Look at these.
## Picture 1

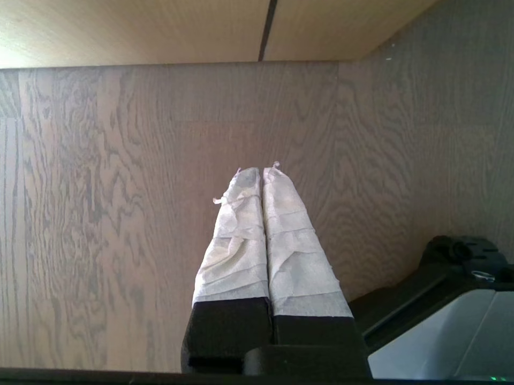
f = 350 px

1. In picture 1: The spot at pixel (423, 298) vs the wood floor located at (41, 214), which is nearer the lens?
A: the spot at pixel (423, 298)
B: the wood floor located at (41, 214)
A
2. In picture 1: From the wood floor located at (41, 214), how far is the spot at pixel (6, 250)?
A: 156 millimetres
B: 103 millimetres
B
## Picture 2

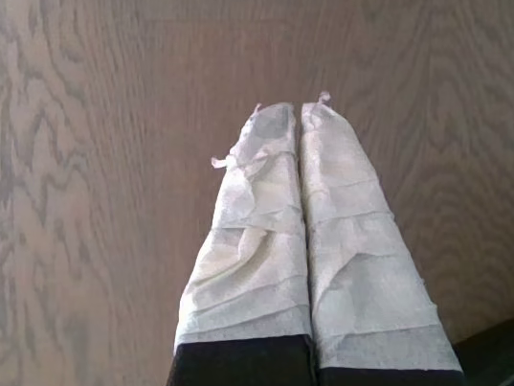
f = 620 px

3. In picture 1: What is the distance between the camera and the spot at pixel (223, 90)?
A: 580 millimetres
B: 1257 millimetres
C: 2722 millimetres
A
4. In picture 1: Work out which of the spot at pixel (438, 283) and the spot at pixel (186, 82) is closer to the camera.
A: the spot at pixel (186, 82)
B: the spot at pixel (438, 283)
B
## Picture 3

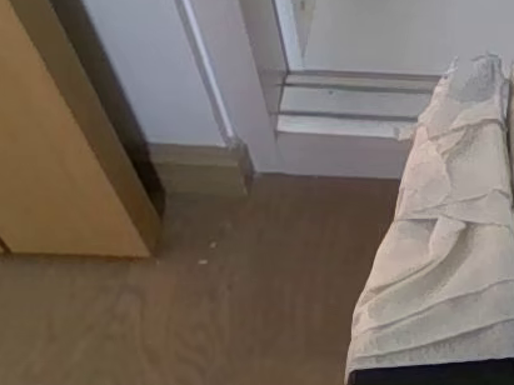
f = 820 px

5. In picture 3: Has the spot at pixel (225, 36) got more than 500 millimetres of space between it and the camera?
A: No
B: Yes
B
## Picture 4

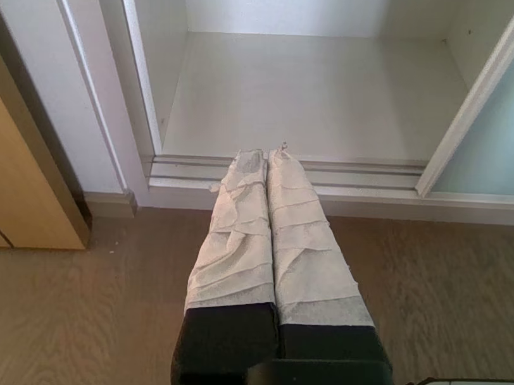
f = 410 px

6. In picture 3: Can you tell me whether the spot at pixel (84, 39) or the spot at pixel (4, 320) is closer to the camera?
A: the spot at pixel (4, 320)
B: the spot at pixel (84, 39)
B
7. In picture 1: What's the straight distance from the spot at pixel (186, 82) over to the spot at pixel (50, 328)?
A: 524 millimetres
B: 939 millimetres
A
